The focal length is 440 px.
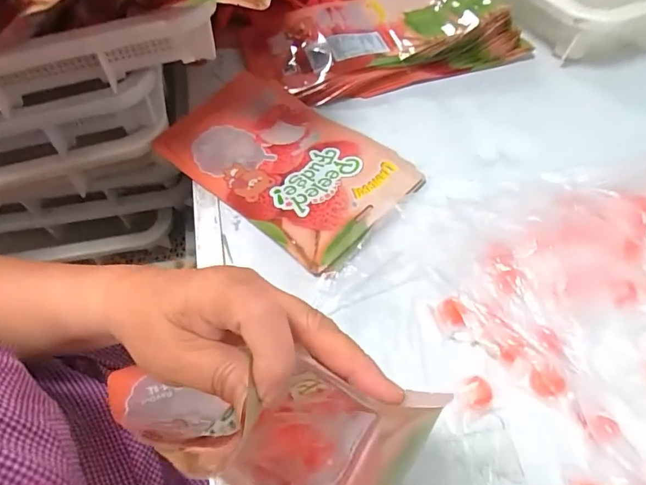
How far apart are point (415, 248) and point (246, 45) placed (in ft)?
1.285

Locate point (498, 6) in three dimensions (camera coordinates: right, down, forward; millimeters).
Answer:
(201, -273, 516)

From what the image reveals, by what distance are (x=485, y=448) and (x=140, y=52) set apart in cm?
43.3

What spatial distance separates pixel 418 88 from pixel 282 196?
0.231m

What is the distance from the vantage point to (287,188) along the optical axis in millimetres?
439

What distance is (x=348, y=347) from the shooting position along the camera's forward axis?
198mm

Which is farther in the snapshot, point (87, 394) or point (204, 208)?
point (204, 208)

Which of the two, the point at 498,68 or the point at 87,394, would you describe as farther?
the point at 498,68

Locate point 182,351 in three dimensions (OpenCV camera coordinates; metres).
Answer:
(-0.064, 0.049, 0.200)

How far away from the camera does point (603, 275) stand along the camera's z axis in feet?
1.270

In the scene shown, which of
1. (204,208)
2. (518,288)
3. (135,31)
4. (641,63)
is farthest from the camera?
(641,63)

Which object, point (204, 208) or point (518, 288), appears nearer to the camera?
point (518, 288)

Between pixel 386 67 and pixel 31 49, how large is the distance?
1.202 ft

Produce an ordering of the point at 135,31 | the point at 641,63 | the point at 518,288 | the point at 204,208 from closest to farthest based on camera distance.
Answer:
the point at 518,288 < the point at 135,31 < the point at 204,208 < the point at 641,63

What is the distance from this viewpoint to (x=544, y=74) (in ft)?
1.743

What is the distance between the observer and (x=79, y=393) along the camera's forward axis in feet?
1.071

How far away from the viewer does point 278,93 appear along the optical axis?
51.1cm

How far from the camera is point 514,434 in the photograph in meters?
0.332

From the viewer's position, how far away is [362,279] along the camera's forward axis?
390mm

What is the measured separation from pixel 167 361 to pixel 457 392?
0.217 metres

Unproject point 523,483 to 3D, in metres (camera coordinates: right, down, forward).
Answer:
(0.131, 0.158, 0.316)

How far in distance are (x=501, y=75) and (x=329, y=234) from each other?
1.023 feet

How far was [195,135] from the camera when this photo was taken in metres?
0.448
